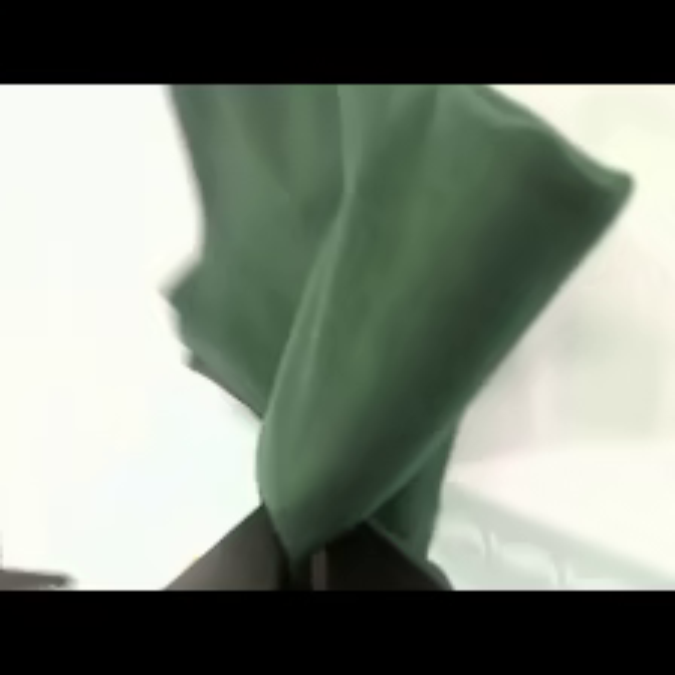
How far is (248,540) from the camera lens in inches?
6.03

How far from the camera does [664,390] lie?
235mm

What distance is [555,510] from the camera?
26.9 centimetres

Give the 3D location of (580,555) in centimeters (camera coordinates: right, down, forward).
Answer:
(10.9, 6.9, 26.4)

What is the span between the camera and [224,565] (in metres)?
0.14

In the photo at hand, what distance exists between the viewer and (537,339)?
0.27m

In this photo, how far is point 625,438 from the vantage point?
24.6cm

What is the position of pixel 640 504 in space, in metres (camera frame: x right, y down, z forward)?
(0.123, 0.046, 0.245)

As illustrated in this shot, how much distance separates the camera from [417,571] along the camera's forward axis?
0.14 metres

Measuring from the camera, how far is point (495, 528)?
290 mm

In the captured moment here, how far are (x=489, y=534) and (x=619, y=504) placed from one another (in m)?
0.06

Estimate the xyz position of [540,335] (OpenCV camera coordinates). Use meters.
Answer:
(0.095, -0.015, 0.264)

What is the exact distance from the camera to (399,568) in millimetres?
140
